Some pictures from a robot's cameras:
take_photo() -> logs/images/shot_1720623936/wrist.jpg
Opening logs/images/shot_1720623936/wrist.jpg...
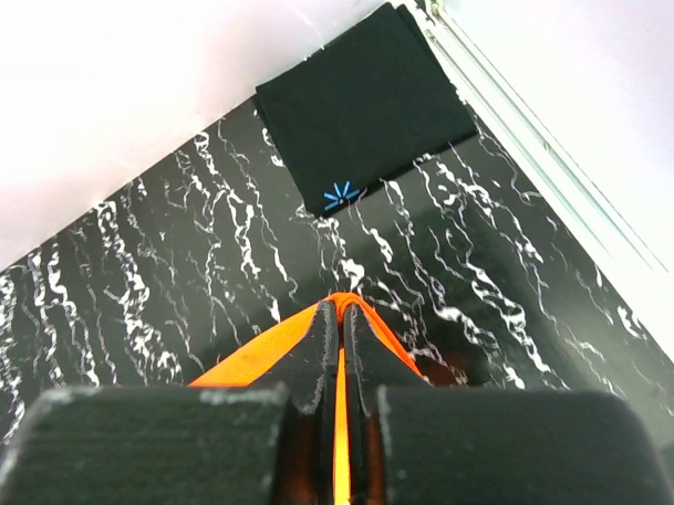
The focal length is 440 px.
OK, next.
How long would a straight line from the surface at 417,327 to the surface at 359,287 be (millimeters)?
95 millimeters
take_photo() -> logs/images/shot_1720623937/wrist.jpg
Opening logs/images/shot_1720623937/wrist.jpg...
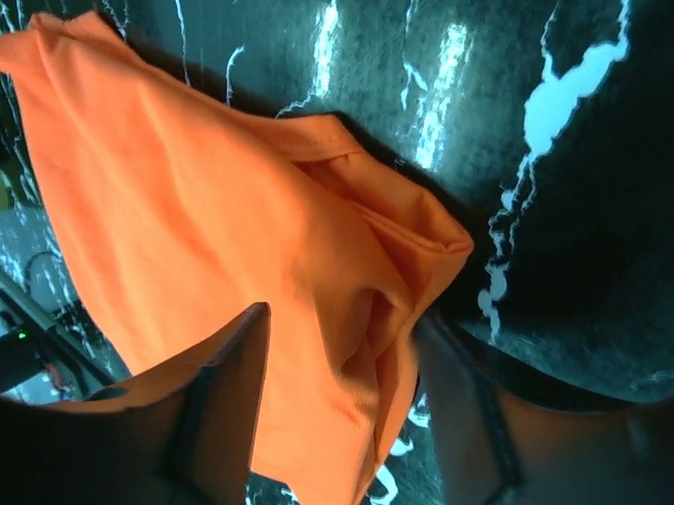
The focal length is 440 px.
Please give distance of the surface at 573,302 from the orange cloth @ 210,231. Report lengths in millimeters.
126 millimeters
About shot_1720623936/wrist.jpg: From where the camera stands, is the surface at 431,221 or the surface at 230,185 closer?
the surface at 431,221
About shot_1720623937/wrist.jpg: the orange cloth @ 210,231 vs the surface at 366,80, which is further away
the orange cloth @ 210,231
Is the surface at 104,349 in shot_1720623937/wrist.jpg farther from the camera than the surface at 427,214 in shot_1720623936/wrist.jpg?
no
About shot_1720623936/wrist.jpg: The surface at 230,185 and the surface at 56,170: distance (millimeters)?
263 millimeters
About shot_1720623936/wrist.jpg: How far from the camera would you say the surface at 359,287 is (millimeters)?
587 millimeters
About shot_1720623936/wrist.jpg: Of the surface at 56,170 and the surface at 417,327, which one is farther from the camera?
the surface at 56,170
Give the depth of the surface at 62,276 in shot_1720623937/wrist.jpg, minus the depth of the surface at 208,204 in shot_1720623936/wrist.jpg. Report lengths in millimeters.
-306 millimeters
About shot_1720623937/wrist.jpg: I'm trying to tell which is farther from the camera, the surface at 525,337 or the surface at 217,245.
the surface at 217,245
